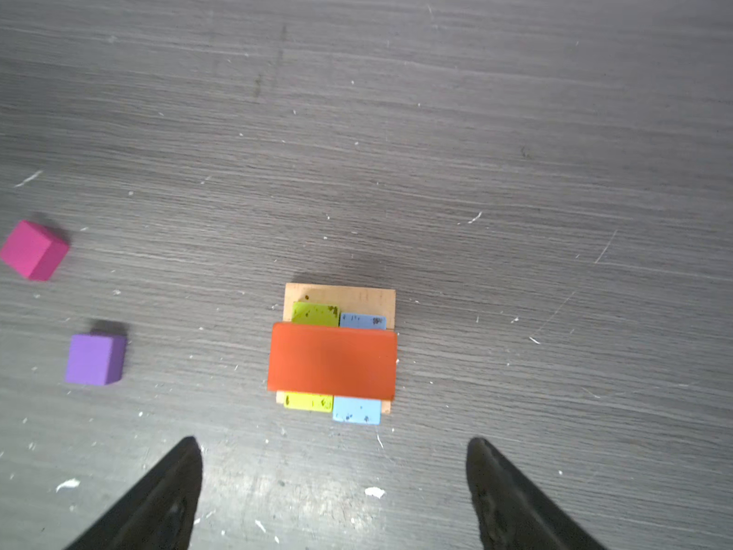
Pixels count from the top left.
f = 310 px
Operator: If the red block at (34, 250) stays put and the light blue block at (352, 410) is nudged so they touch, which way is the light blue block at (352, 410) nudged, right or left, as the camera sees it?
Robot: left
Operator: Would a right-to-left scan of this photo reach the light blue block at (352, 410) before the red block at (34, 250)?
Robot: yes
